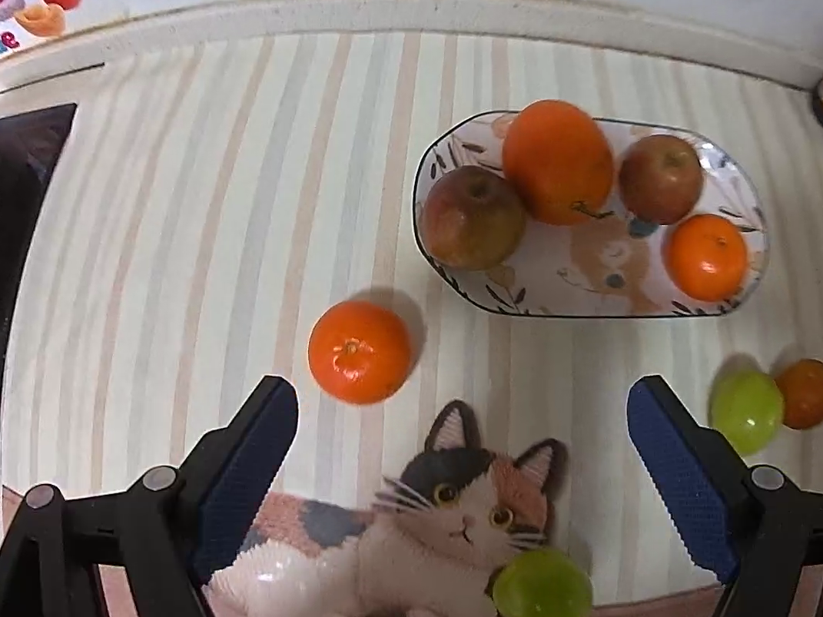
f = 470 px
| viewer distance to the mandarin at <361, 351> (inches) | 10 |
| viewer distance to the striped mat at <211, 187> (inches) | 14 |
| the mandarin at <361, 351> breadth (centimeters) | 6 |
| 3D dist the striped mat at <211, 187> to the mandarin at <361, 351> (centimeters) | 20 |
